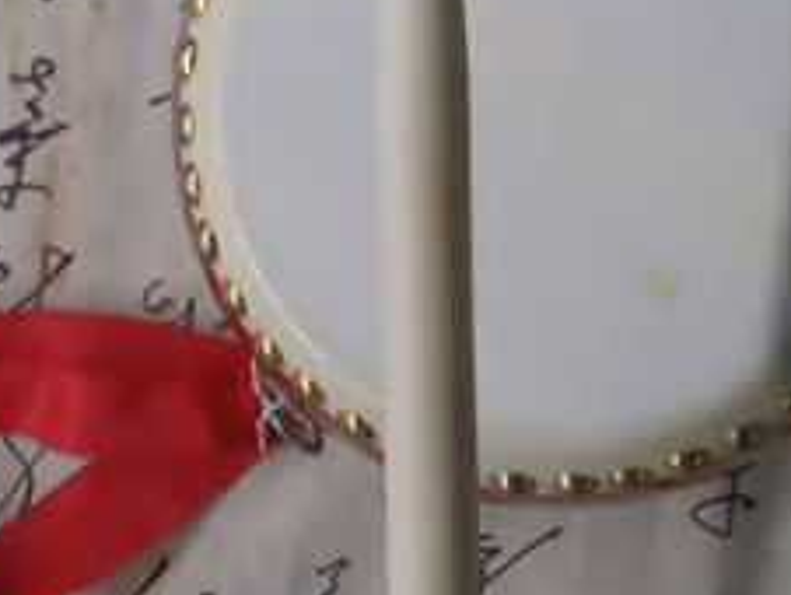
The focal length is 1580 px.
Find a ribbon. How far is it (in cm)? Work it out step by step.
Pixel: (127, 393)
Edges: (5, 316), (73, 591)
Apparent size = sqrt((73 - 5)^2 + (591 - 316)^2) = 283 px
Real size: about 7.9 cm
Depth = focal length * real size / apparent size = 1580 * 7.9 / 283 = 44.1 cm
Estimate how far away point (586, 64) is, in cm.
31.7
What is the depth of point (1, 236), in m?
0.451
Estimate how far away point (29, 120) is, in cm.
44.9
